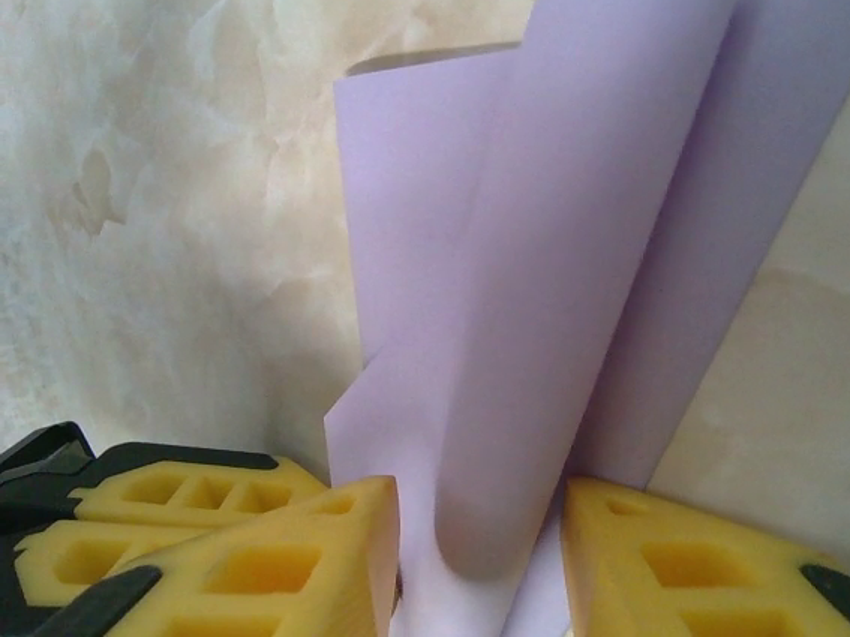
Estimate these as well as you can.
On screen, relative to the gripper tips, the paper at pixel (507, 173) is higher.
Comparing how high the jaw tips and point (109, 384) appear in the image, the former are lower.
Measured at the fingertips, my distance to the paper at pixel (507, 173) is 5.3cm.
